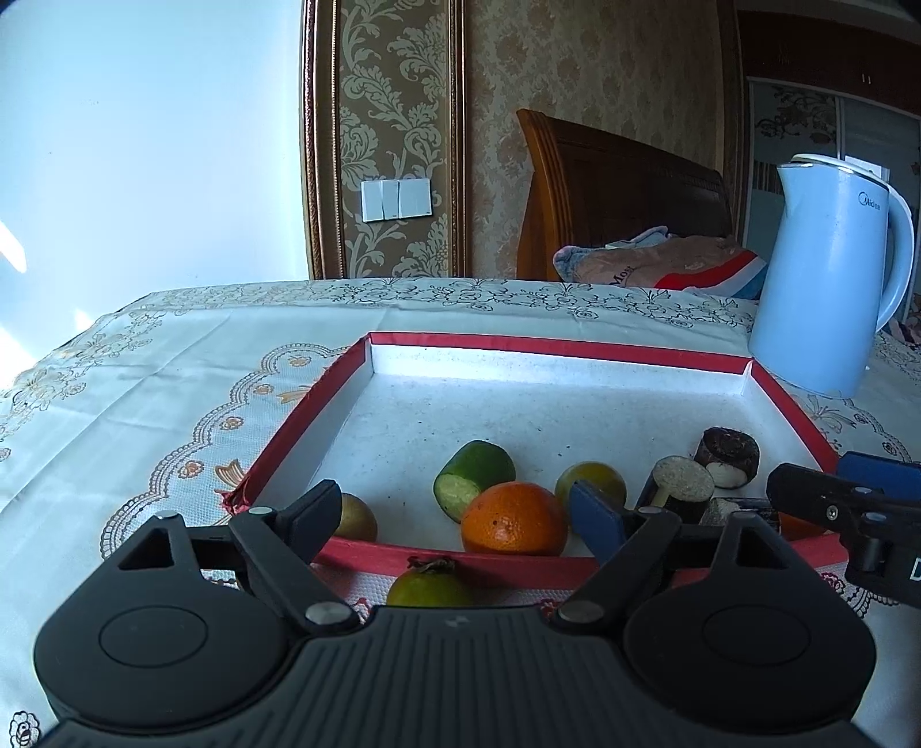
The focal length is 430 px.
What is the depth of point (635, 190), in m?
1.373
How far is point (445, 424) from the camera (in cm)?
27.9
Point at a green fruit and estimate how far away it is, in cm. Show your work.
Pixel: (478, 466)
Endpoints: (438, 501), (504, 451)
Span in pixels = √((504 − 438)² + (501 − 451)²) = 83 px
True span ≈ 4.0 cm
Distance = focal length × true span ÷ span in pixels = 430 × 4.0 ÷ 83 = 20.7 cm
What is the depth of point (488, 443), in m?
0.210
